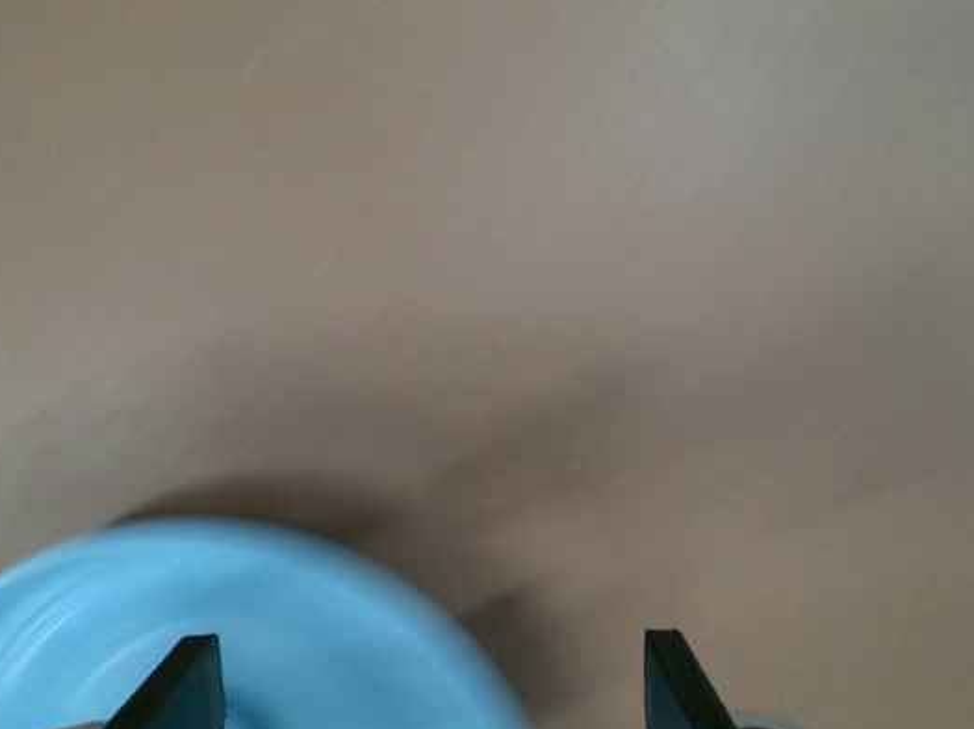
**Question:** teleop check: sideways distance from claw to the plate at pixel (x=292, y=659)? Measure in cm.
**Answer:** Left 4.5 centimeters.

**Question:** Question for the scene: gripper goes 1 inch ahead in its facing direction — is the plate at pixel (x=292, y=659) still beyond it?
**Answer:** Yes.

